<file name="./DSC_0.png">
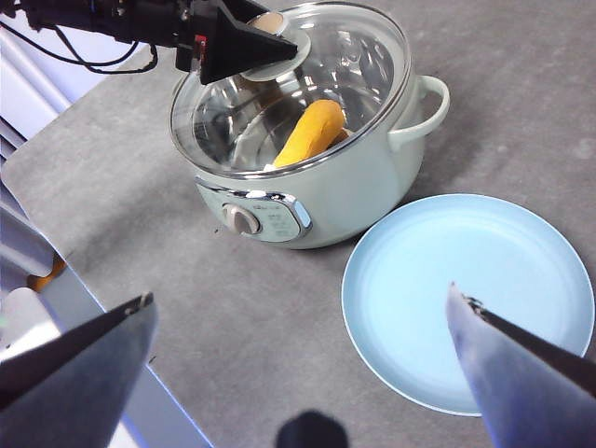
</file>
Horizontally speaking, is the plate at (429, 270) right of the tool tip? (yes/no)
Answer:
Yes
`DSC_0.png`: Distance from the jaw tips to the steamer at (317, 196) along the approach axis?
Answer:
23.1 cm
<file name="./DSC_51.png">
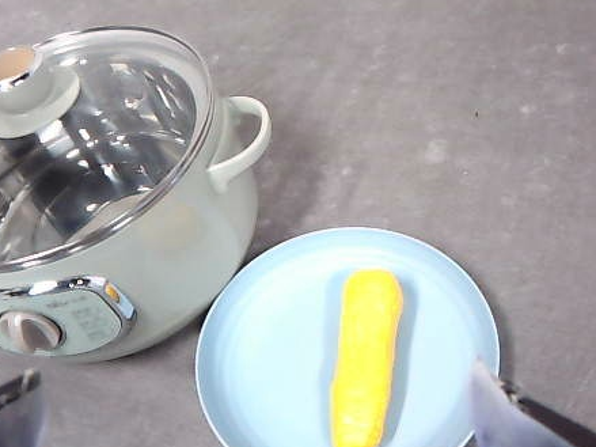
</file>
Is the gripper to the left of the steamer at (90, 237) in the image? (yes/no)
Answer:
No
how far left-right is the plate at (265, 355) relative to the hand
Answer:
Right 0.3 cm
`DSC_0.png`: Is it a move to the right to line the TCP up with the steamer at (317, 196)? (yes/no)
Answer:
Yes
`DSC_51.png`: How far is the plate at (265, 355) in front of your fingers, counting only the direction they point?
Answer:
27.0 cm
